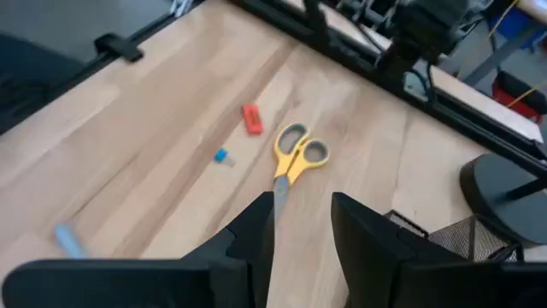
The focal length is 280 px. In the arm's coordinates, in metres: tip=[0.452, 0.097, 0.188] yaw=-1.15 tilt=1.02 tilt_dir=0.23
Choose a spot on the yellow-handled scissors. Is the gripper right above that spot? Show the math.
Yellow-handled scissors: at (294, 158)
Spot straight below the gripper: (225, 288)
Gap right in the picture ≈ 0.072 m
Gap up in the picture ≈ 0.157 m
Picture right, in the arm's axes = (cos(yaw), sin(yaw)) = (cos(-1.15), sin(-1.15)) = (0.408, -0.913)
Picture up, in the arm's axes = (-sin(yaw), cos(yaw)) = (0.913, 0.408)
Move = gap right × picture right + gap up × picture up = 0.072 × (0.408, -0.913) + 0.157 × (0.913, 0.408) = (0.173, -0.002) m
Target = tip + move = (0.452, 0.097) + (0.173, -0.002) = (0.625, 0.095) m
Length of the move = √(0.173² + (-0.002)²) = 0.173 m
Lined up (within 0.02 m)? 0.173 ≥ 0.02, so no
